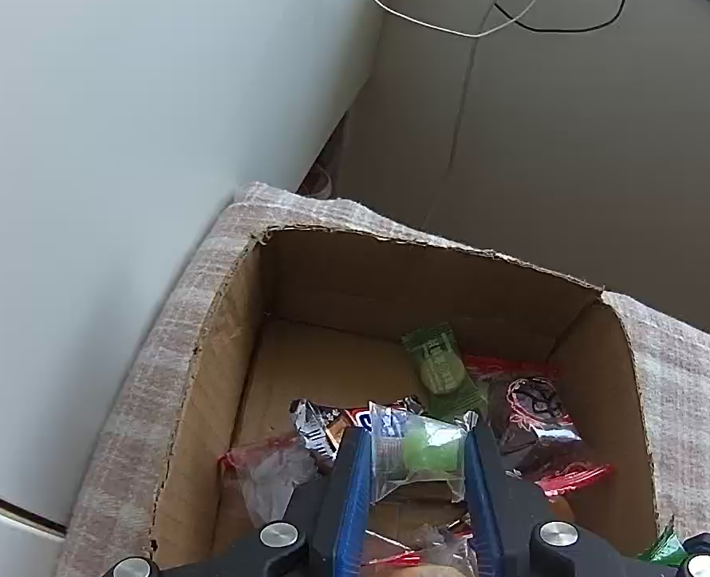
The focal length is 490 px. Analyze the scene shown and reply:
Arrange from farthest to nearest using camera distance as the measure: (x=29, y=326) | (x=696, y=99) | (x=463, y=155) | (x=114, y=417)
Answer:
1. (x=463, y=155)
2. (x=696, y=99)
3. (x=114, y=417)
4. (x=29, y=326)

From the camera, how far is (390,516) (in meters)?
0.192

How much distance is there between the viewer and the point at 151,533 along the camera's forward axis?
0.415 ft

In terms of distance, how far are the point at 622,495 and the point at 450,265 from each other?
0.123 metres

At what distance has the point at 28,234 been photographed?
0.137 meters

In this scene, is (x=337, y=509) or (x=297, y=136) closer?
(x=337, y=509)

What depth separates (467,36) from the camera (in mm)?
534

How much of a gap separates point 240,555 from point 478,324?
7.14 inches

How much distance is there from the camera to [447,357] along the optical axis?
22.7 centimetres

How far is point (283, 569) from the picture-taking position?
0.072 meters

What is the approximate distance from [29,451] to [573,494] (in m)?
0.236

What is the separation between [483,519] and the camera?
0.082 m

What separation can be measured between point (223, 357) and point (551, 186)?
0.593m

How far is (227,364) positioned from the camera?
0.639 feet

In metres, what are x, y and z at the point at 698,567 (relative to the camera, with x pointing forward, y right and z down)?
(0.056, 0.055, 0.046)

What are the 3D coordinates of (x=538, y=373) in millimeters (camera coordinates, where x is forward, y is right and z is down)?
(229, 91, 42)

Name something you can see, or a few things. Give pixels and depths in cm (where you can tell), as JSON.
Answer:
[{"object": "cardboard box", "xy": [635, 424], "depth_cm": 17.1}, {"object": "clear-wrapped green candy", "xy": [427, 451]}]

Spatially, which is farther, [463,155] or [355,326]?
[463,155]
